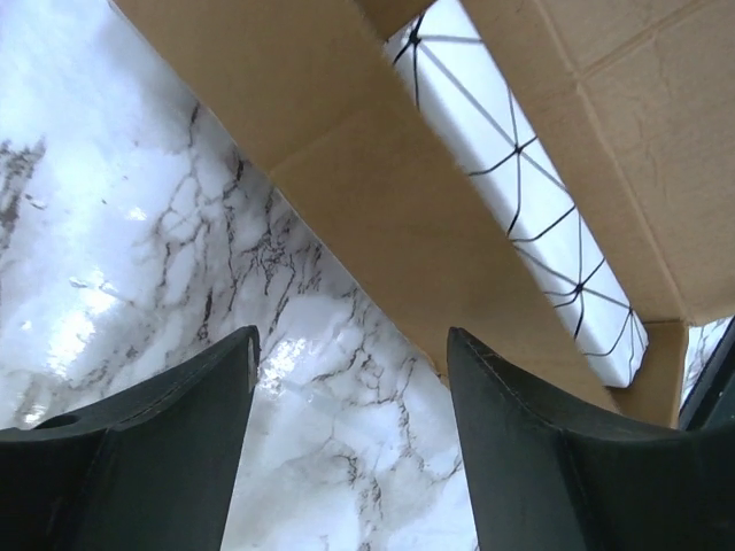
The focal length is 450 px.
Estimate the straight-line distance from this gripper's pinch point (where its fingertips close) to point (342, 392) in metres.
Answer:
0.067

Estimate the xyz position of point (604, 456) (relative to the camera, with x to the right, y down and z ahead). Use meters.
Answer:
(0.026, 0.020, 0.050)

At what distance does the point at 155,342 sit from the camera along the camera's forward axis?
173mm

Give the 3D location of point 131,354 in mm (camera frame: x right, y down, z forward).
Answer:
(-91, 28, 170)

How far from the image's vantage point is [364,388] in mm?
211

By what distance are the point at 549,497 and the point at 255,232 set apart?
0.144m

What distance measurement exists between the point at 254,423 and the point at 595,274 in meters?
0.152

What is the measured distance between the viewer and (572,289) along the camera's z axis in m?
0.162

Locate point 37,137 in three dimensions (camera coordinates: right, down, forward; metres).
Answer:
(-0.111, -0.048, 0.148)

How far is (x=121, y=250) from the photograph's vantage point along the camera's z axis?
0.535 feet

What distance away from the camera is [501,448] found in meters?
0.089

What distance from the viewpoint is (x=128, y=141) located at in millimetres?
157

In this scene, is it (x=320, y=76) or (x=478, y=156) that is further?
(x=478, y=156)

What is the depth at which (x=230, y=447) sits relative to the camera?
118mm

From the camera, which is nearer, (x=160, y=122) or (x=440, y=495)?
(x=160, y=122)

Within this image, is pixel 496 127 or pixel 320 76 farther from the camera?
pixel 496 127

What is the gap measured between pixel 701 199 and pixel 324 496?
200 mm

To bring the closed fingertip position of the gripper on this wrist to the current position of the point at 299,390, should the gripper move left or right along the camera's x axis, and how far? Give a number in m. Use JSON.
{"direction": "left", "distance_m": 0.025}

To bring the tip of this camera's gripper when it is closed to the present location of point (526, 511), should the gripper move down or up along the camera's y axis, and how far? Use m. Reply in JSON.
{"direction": "down", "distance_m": 0.020}

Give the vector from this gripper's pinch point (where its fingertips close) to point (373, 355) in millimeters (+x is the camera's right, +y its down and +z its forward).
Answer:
(8, 16, 60)

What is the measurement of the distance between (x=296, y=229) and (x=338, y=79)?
0.276 feet

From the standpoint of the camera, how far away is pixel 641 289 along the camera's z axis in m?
0.183

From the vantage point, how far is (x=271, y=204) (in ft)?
0.590

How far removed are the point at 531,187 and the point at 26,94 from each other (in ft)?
0.551

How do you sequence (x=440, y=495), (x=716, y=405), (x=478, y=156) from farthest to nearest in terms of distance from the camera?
(x=716, y=405) > (x=440, y=495) > (x=478, y=156)

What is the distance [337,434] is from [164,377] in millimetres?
126

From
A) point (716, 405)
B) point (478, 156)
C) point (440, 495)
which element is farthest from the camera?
point (716, 405)
